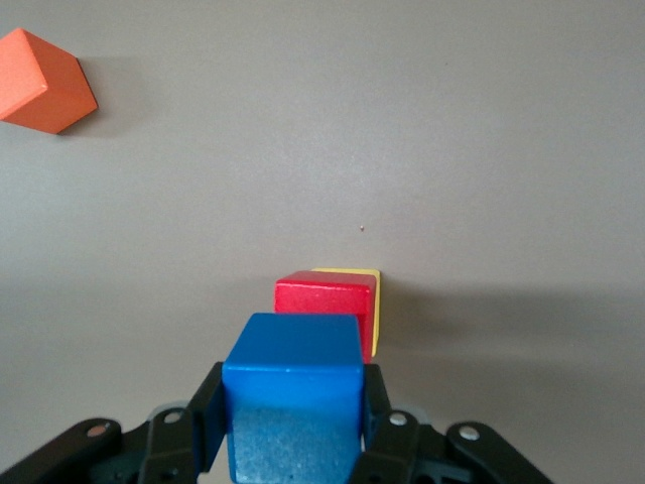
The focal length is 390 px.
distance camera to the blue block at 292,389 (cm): 14.0
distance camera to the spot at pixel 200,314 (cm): 31.2
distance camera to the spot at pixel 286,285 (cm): 19.6
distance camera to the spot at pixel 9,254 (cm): 34.4
